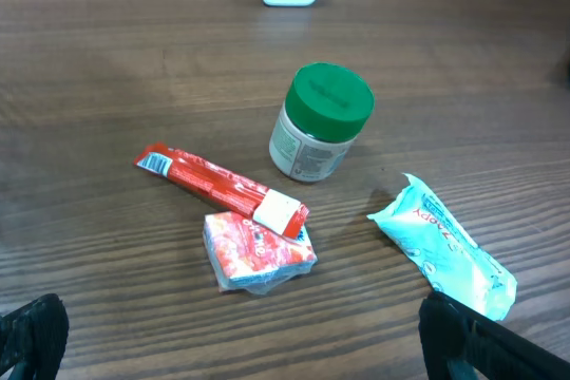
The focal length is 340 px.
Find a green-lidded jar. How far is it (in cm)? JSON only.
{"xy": [326, 109], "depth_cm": 25.1}
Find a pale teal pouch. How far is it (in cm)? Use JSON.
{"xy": [458, 267], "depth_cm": 27.0}
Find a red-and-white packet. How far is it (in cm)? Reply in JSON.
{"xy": [259, 202], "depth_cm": 25.2}
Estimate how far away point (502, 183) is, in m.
0.36
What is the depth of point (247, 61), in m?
0.40
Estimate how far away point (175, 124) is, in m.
0.33
